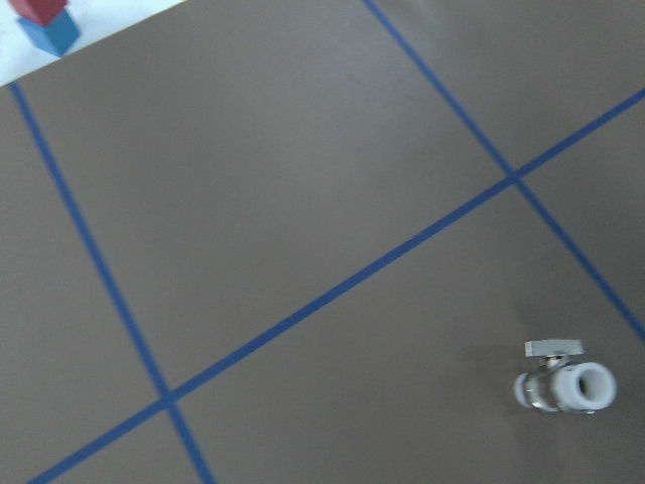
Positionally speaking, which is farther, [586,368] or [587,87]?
[587,87]

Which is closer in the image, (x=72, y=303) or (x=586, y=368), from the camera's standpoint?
(x=586, y=368)

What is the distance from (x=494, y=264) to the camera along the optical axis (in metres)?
0.472

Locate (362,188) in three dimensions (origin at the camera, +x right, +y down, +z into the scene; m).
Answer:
(0.041, -0.058, 0.485)

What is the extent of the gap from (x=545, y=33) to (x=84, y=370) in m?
0.623

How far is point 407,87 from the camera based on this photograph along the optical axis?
0.527m

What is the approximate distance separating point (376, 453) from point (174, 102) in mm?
400

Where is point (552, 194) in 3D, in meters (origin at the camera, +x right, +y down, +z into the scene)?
(0.247, -0.053, 0.502)

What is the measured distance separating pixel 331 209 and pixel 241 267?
10.7 centimetres

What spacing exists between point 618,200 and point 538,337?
0.185 metres

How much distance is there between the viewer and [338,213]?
18.65 inches

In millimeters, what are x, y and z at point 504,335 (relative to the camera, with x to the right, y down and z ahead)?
(175, 88, 451)

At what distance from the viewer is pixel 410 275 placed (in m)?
0.461

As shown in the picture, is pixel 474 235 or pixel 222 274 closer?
pixel 222 274

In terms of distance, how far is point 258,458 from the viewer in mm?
400

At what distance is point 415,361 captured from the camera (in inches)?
17.17

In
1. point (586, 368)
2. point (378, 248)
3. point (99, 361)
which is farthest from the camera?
point (378, 248)

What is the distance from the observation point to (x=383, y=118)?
51.2 cm

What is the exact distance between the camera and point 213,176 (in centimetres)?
47.3

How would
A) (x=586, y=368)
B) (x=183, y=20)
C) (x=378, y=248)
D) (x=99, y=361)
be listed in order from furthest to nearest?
1. (x=183, y=20)
2. (x=378, y=248)
3. (x=99, y=361)
4. (x=586, y=368)

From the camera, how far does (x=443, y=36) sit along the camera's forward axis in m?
0.552

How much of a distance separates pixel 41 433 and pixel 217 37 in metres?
0.429

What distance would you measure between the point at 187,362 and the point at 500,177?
1.206 feet
